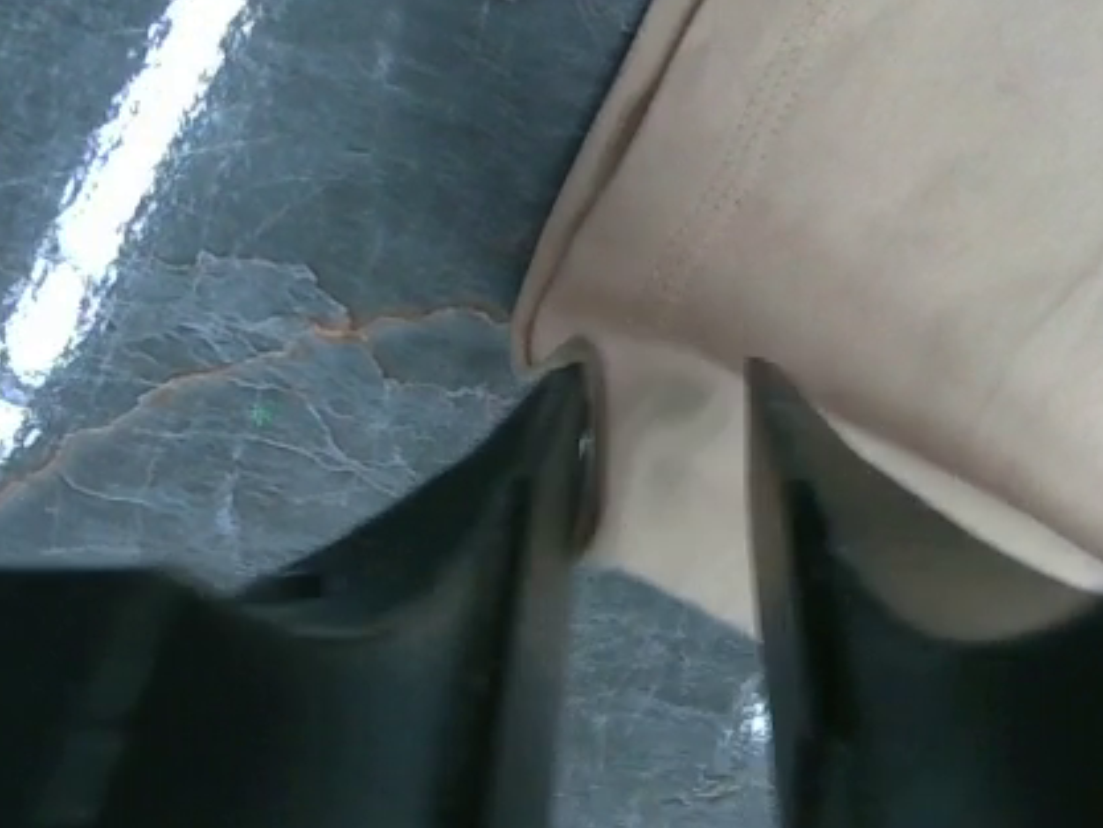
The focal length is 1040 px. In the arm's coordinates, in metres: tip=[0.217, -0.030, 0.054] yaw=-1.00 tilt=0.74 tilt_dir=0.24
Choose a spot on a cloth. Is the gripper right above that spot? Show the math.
Cloth: at (1056, 112)
Spot straight below the gripper: (594, 321)
Gap right in the image ≈ 0.096 m
Gap up in the image ≈ 0.037 m
Image right, in the arm's axes = (cos(yaw), sin(yaw)) = (cos(-1.00), sin(-1.00)) = (0.540, -0.841)
Image up, in the arm's axes = (-sin(yaw), cos(yaw)) = (0.841, 0.540)
Move = gap right × image right + gap up × image up = 0.096 × (0.540, -0.841) + 0.037 × (0.841, 0.540) = (0.083, -0.061) m
Goal = tip + move = (0.217, -0.030) + (0.083, -0.061) = (0.300, -0.091) m
Length of the move = √(0.083² + (-0.061)²) = 0.103 m
Lined up (within 0.02 m)? 0.103 ≥ 0.02, so no
